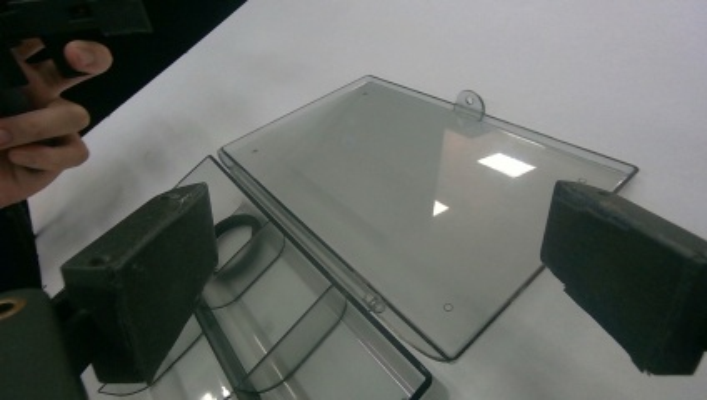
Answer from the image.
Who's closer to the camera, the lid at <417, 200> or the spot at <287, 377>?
the spot at <287, 377>
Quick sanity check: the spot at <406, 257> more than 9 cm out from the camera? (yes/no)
yes
